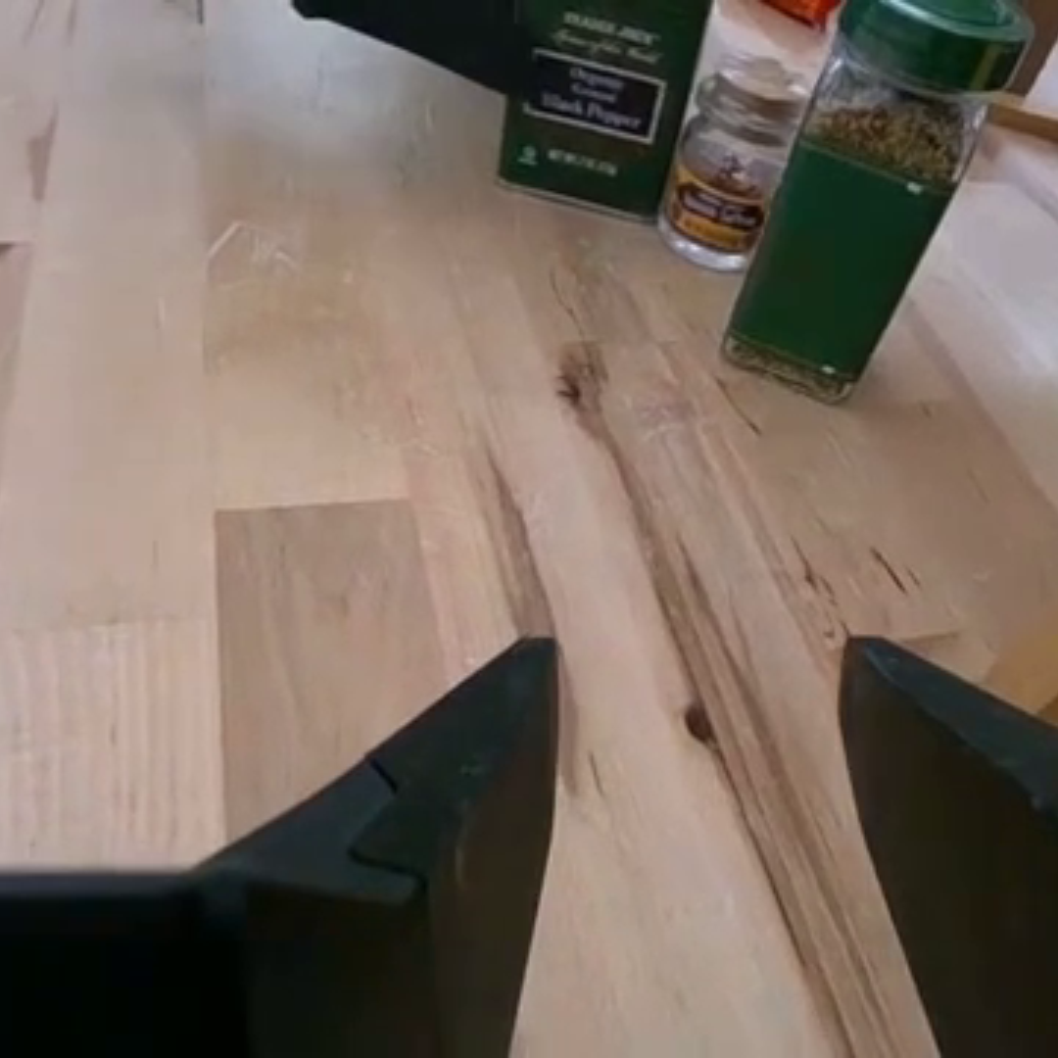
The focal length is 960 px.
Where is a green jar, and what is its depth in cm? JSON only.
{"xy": [927, 54], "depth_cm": 21.6}
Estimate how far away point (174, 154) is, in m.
0.302
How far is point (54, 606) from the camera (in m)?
0.190
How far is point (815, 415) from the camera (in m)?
0.282
